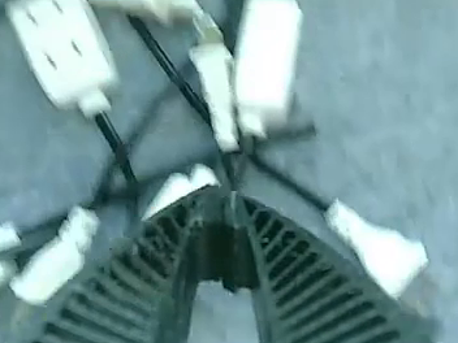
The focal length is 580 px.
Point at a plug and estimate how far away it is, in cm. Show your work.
Position in the image: (392, 257)
Endpoints: (336, 200), (414, 278)
Size in pixels = √((414 - 336)² + (278 - 200)²) = 110 px
Real size ≈ 4.5 cm
Depth = focal length · real size / size in pixels = 580 · 4.5 / 110 = 23.7 cm
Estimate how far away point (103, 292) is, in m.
0.094
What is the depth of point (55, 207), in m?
0.253
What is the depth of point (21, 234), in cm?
25.0
